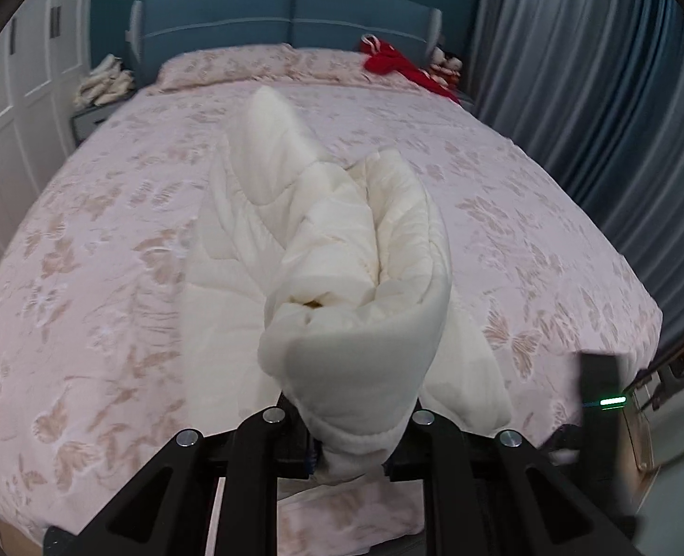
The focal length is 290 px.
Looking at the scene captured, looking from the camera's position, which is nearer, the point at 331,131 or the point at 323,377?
the point at 323,377

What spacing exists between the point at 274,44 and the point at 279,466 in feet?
6.041

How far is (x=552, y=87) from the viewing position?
1059 mm

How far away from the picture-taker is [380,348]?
63mm

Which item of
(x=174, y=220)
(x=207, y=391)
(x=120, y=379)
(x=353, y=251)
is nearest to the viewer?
(x=353, y=251)

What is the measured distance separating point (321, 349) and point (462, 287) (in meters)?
0.395

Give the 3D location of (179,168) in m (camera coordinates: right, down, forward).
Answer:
(-0.357, -0.242, 0.533)

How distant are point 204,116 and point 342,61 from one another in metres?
0.850

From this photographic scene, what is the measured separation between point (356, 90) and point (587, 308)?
1.248m

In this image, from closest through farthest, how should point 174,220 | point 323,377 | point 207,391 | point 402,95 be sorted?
1. point 323,377
2. point 207,391
3. point 174,220
4. point 402,95

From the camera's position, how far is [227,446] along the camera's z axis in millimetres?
68

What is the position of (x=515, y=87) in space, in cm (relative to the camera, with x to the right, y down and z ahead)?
(109.8, -124.0, 130.5)

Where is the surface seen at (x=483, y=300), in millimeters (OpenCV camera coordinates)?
(215, 32, 402)

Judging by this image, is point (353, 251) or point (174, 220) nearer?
point (353, 251)

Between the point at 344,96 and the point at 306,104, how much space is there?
23.0cm

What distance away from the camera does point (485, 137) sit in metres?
1.002

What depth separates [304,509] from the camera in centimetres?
20.5

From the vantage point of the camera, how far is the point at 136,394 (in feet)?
0.796

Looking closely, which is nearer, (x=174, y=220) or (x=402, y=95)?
(x=174, y=220)

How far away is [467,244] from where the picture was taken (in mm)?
486

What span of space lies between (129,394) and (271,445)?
293 millimetres

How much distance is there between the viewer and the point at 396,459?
0.064 metres

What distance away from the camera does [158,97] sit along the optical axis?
3.024ft
